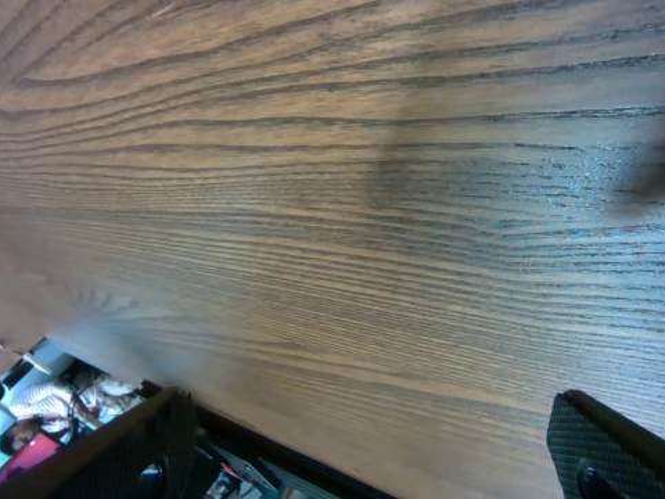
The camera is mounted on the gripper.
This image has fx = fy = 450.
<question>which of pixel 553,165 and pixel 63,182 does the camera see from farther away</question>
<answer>pixel 63,182</answer>
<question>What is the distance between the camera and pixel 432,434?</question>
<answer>~235 millimetres</answer>
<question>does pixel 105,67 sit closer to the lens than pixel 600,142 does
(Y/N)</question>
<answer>N</answer>
